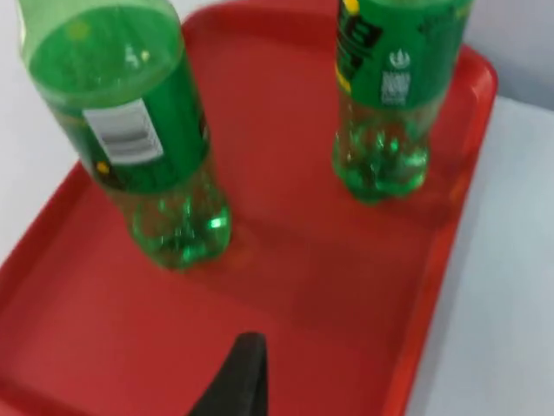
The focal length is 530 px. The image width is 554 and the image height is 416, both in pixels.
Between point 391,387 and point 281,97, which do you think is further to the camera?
point 281,97

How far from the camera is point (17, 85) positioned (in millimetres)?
435

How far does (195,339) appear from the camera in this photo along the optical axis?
1.015 ft

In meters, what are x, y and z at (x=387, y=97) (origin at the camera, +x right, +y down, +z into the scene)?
(0.054, -0.054, 0.264)

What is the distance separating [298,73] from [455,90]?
11.8 cm

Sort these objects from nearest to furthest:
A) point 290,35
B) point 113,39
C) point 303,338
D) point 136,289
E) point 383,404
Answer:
point 113,39 < point 383,404 < point 303,338 < point 136,289 < point 290,35

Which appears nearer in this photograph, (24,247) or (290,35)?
(24,247)

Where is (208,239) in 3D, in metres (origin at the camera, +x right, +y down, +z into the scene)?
(-0.042, 0.019, 0.320)

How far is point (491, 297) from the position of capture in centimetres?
31.3

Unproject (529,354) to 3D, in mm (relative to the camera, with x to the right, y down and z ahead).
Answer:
(139, 81, 294)

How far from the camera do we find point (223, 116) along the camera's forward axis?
0.403 metres

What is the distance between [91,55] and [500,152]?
0.917 feet

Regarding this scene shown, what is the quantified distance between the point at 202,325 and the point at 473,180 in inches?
7.92

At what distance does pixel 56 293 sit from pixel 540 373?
0.938 feet

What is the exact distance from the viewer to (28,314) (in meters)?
0.326

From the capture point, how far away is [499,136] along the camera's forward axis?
37.5 cm

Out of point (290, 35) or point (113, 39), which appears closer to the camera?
point (113, 39)

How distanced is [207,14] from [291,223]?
0.208 meters

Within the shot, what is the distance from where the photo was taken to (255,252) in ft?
1.106

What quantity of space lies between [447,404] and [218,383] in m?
0.230

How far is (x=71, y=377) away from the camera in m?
0.303

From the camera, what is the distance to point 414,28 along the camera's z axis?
0.225m

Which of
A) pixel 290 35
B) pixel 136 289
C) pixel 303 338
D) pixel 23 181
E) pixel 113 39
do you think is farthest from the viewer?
pixel 290 35
